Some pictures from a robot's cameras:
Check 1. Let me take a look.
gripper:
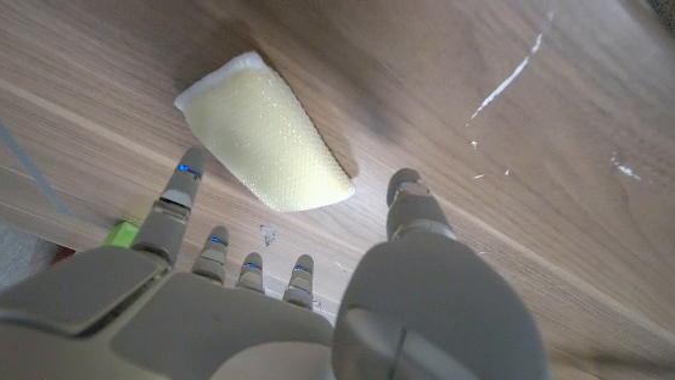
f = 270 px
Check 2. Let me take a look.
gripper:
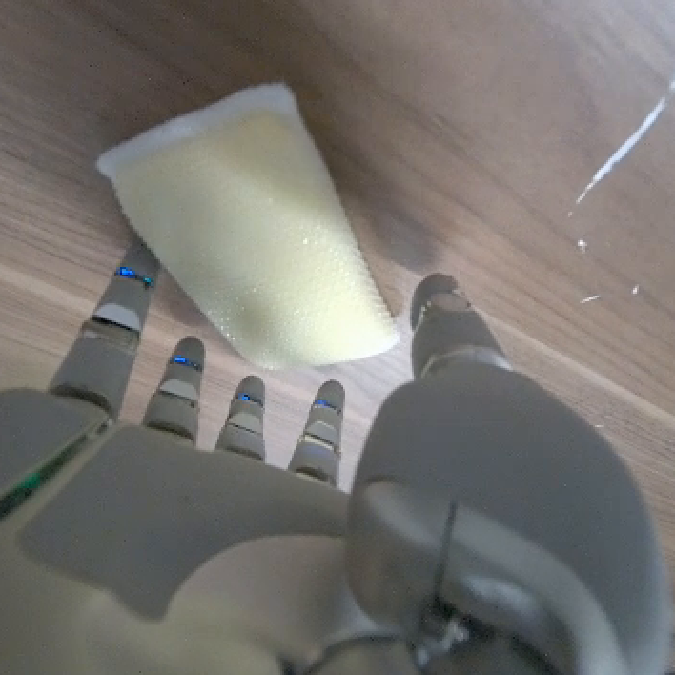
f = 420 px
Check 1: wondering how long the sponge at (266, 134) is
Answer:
9.9 centimetres
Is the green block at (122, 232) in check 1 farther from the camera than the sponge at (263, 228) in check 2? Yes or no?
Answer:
Yes
